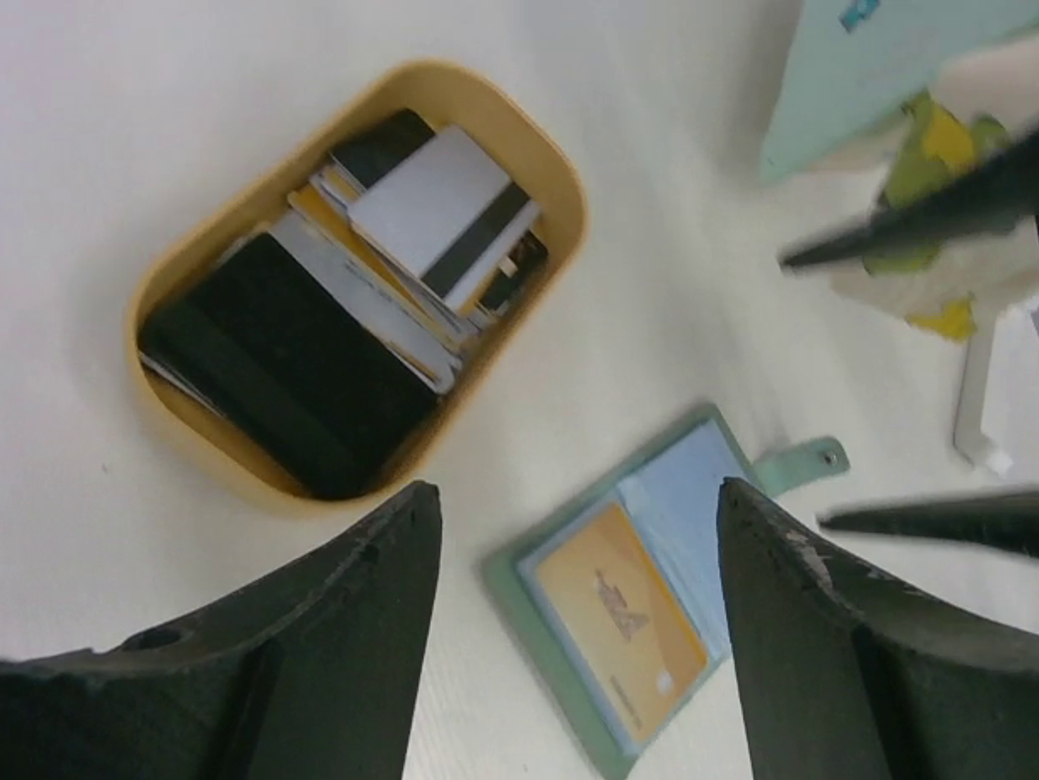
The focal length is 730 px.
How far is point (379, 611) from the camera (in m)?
0.103
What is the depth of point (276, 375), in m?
0.247
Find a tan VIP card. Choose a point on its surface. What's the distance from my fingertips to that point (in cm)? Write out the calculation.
Where the fingertips would meet: at (577, 496), depth ≈ 14.9 cm
Tan VIP card: at (602, 580), depth ≈ 30.6 cm
Ahead = object depth − fingertip depth = 30.6 − 14.9 = 15.7 cm
Right of the fingertips ≈ 0.9 cm
Down from the fingertips ≈ 5.5 cm
Distance = √(ahead² + right² + down²) = √(15.7² + 0.9² + 5.5²) = 16.7 cm
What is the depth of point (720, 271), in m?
0.412
